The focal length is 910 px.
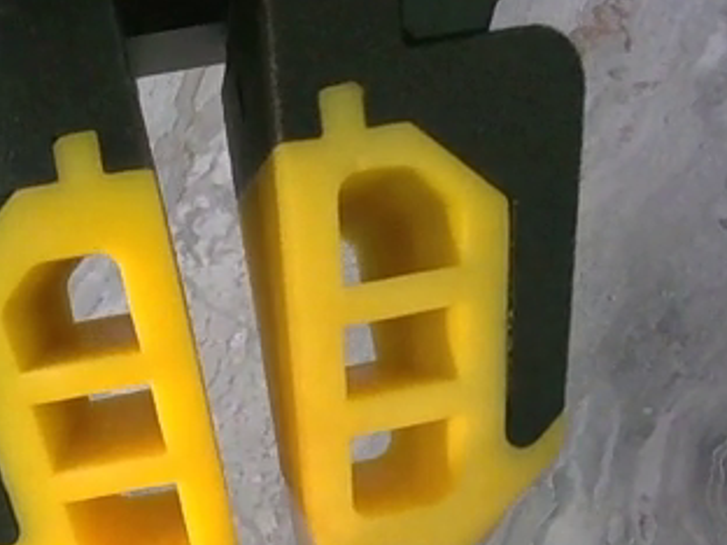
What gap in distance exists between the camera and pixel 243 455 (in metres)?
0.262

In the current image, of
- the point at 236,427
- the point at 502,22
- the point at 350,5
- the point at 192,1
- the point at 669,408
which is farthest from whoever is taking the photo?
the point at 502,22

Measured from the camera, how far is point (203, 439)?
82mm

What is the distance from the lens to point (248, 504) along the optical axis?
257 mm

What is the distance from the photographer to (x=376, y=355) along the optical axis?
0.315ft

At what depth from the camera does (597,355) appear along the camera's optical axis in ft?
0.964

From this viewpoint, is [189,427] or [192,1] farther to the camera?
[192,1]

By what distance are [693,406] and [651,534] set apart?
1.71 inches

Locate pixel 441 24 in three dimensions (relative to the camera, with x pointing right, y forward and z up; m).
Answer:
(0.006, 0.076, 0.020)

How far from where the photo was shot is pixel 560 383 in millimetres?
90

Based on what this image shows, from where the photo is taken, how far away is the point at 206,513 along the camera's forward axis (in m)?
0.085

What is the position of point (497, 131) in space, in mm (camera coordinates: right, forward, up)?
(11, 80, 12)

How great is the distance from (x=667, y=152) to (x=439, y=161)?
268mm

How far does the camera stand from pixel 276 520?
0.841ft

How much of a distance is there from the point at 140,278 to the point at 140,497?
3.1 cm

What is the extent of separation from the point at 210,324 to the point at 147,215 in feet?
0.670

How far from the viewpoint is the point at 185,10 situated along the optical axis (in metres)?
0.104

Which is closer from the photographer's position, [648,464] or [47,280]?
[47,280]

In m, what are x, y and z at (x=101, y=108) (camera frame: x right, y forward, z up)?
(-0.021, 0.073, 0.013)

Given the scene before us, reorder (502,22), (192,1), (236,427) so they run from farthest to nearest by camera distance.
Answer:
(502,22)
(236,427)
(192,1)

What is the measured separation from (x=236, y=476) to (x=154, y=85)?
0.440ft

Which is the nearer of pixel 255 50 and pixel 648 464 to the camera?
pixel 255 50

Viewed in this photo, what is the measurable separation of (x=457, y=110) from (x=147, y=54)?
0.162 feet
